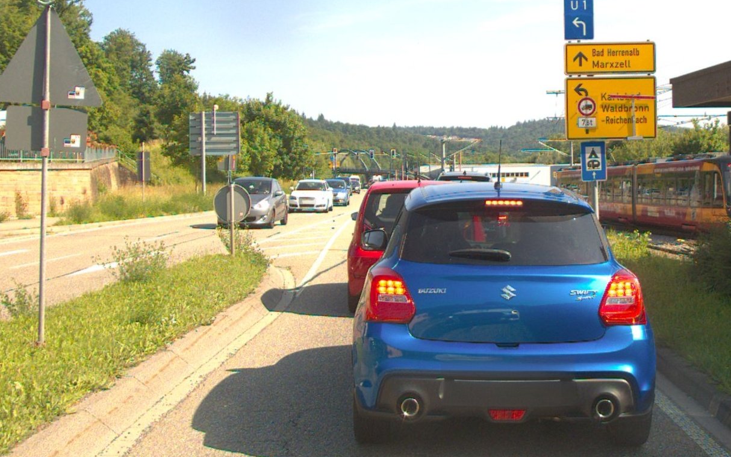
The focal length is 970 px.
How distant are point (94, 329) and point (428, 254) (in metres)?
4.22

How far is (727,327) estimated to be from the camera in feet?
26.8

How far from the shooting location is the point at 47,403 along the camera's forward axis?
5880mm

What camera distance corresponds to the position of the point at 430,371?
5240 millimetres

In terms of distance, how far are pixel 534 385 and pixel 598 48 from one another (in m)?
14.8

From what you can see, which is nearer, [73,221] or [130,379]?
[130,379]

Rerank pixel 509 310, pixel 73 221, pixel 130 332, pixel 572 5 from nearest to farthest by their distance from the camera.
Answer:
pixel 509 310, pixel 130 332, pixel 572 5, pixel 73 221

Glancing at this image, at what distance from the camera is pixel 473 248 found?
648 cm

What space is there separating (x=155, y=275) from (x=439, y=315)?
742 centimetres

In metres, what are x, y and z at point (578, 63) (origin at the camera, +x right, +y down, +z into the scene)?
(4.21, -3.10, 18.90)

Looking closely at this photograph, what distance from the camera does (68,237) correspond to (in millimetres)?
24719

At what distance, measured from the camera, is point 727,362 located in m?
7.09

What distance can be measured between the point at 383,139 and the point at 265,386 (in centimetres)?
270

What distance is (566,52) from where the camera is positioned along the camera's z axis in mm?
18925

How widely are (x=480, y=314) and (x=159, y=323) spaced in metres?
4.52

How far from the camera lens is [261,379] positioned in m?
7.53

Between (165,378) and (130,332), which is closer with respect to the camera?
(165,378)

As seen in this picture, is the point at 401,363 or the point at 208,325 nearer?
the point at 401,363

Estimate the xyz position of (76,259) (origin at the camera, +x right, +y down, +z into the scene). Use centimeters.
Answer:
(-531, 54, 1833)

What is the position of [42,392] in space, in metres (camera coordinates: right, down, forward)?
(-1.99, 0.96, 6.21)

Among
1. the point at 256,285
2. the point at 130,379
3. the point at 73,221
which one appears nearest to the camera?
the point at 130,379

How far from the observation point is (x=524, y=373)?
518 cm

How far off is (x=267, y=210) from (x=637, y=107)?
13.3 metres
